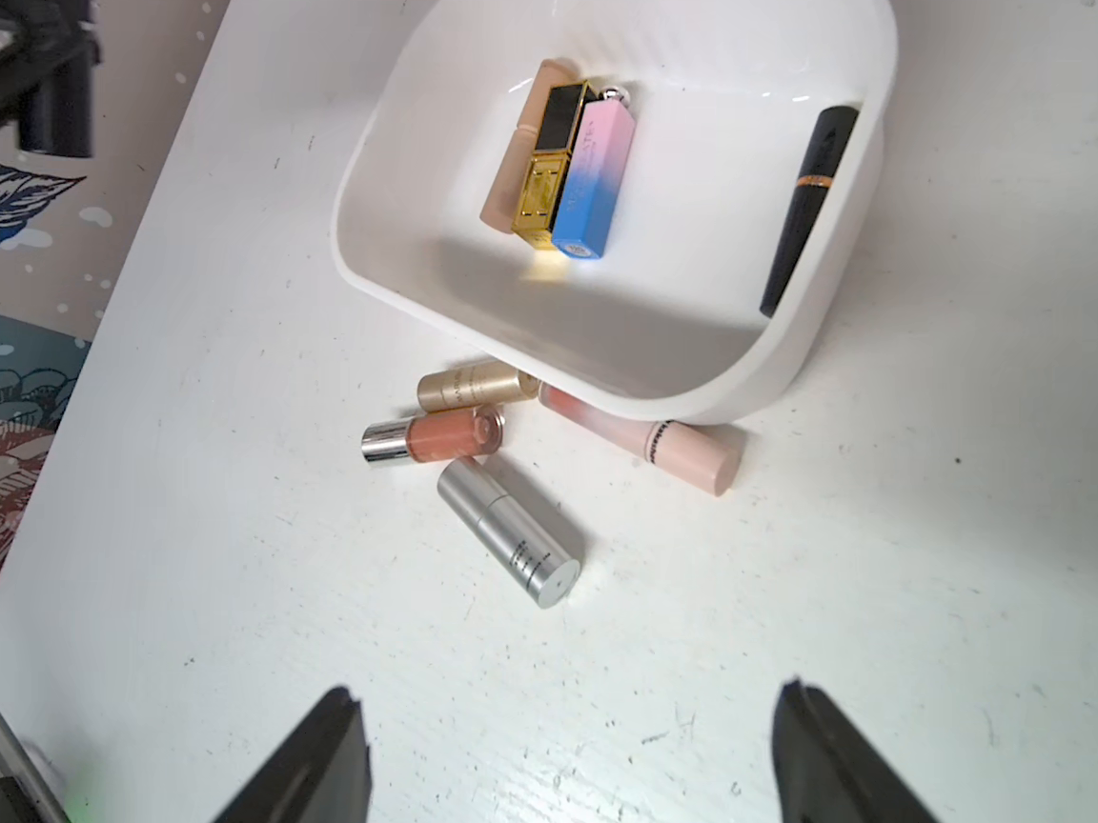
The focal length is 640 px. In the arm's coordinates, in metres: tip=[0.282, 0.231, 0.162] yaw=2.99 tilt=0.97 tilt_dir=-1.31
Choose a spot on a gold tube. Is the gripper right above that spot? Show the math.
Gold tube: pixel (477, 385)
Where the gripper would land: (794, 675)
Gap right in the picture ≈ -0.128 m
Gap up in the picture ≈ 0.114 m
Picture right, in the arm's axes = (cos(yaw), sin(yaw)) = (cos(2.99), sin(2.99)) = (-0.989, 0.151)
Picture up, in the arm's axes = (-sin(yaw), cos(yaw)) = (-0.151, -0.989)
Move = gap right × picture right + gap up × picture up = -0.128 × (-0.989, 0.151) + 0.114 × (-0.151, -0.989) = (0.109, -0.132) m
New position = tip + move = (0.282, 0.231) + (0.109, -0.132) = (0.391, 0.099) m
Length of the move = √(0.109² + (-0.132)²) = 0.171 m
Lined up (within 0.02 m)? 0.171 ≥ 0.02, so no
